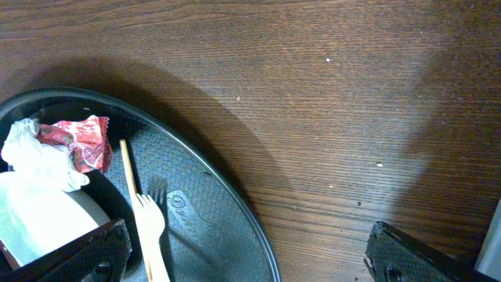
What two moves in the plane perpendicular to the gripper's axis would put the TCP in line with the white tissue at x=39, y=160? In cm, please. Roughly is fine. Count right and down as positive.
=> [-20, 5]
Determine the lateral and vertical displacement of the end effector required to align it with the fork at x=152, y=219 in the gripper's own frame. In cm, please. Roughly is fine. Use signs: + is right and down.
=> [-10, 10]
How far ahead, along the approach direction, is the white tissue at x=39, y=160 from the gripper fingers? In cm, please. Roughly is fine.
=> 14
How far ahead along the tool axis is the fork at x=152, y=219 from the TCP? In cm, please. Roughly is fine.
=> 12
